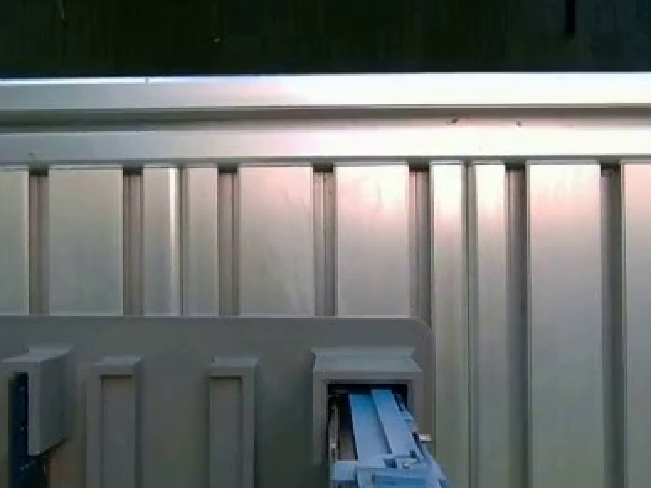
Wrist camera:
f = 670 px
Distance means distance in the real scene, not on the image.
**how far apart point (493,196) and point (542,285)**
From point (493,196) to point (542,285) it is 4.2 centimeters.

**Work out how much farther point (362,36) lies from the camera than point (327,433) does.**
How much farther point (362,36) is than point (327,433) from the camera: 86.1 centimeters.

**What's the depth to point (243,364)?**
The depth at point (243,364) is 25.9 centimeters.

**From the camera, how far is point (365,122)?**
Relative to the camera, point (365,122) sits at a depth of 27.6 centimeters.

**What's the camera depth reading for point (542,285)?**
The picture puts point (542,285) at a depth of 27.3 centimeters.

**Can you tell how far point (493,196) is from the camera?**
The z-distance from the camera to point (493,196) is 27.5 centimeters.

